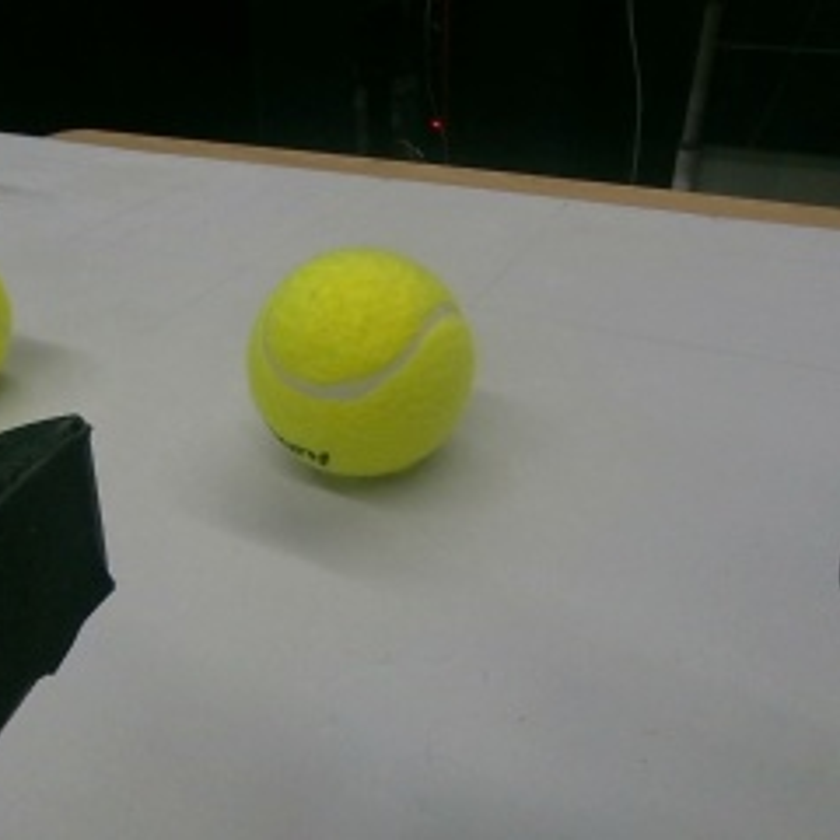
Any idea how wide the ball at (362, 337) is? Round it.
about 6cm
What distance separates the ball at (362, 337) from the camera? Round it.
about 20cm
